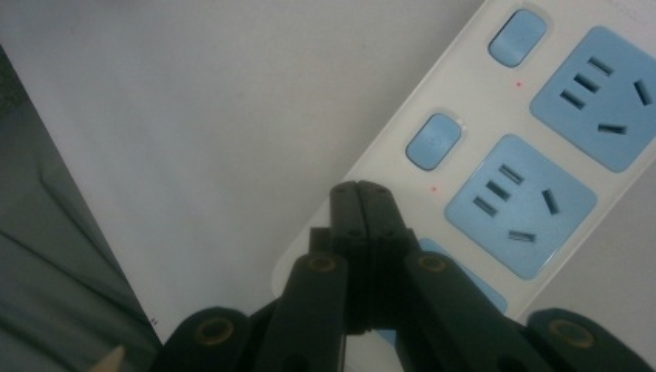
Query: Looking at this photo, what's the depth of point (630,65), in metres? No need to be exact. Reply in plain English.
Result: The z-distance from the camera to point (630,65) is 0.10 metres.
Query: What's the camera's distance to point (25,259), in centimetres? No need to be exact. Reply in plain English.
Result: Measured from the camera, point (25,259) is 20 centimetres away.
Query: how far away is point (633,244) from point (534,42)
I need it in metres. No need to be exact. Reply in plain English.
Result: Point (534,42) and point (633,244) are 0.09 metres apart.
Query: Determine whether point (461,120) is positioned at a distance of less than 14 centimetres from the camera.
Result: yes
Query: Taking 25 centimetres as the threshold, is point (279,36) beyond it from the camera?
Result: no
